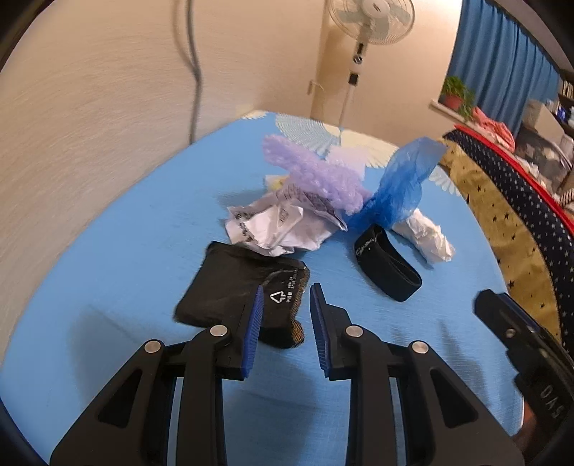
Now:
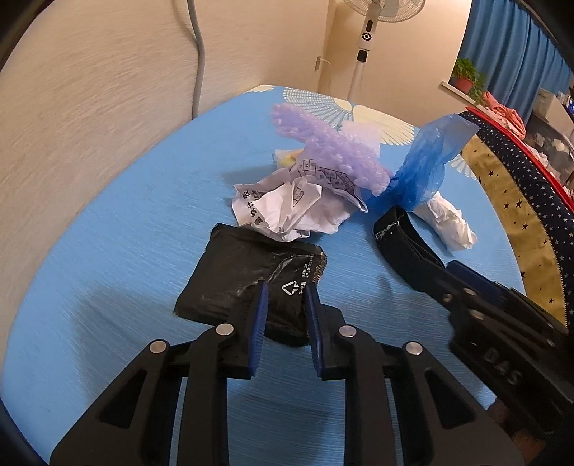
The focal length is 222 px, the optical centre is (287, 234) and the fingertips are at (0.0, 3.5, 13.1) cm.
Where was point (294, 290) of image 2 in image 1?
[282, 299]
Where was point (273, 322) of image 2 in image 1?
[265, 326]
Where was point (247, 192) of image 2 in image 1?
[239, 214]
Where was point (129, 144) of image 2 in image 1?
[132, 166]
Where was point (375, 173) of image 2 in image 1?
[348, 195]
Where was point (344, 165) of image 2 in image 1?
[321, 189]
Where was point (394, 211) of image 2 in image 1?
[372, 229]
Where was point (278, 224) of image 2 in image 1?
[265, 241]
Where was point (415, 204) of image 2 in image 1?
[391, 222]
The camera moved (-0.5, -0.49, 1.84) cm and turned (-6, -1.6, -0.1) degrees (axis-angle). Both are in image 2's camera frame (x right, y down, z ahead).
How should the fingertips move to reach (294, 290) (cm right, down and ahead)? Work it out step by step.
Same point in image 1: (282, 299)
Lens distortion: too large to triangulate
Depth by eye ≈ 12.6 cm
Right of the camera = (x − centre x) × depth / focal length = (294 − 287) × 12.6 / 222 = 0.4 cm
Down from the camera = (y − centre y) × depth / focal length = (290 − 234) × 12.6 / 222 = 3.2 cm
Offset = (right, down, depth) − fingertips = (0.4, 3.2, 12.6) − (0.0, 3.5, 13.1) = (0.4, -0.3, -0.5) cm
Between the fingers? yes
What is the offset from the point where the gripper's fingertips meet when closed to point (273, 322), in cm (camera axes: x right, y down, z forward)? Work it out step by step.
Same point in image 1: (265, 326)
Lens distortion: small
Corrected for the turn = (265, 326) rotated by (6, 1.6, 0.1) degrees = (272, 300)
Disparity in y = 300 − 322 = -22 px
Pixels from centre = 300 − 234 = 66 px
Depth = (focal length × move down − pixels from centre × move ahead) / disparity = (222 × (-0.49) − 66 × 1.84) / (-22) = (-108.78 − 121.44) / (-22) = -230.22 / (-22) = 10.5 cm
Right of the camera ≈ -0.7 cm
Down from the camera ≈ 4.4 cm
Offset = (right, down, depth) − fingertips = (-0.7, 4.4, 10.5) − (0.0, 3.5, 13.1) = (-0.7, 0.9, -2.6) cm
Between the fingers? maybe
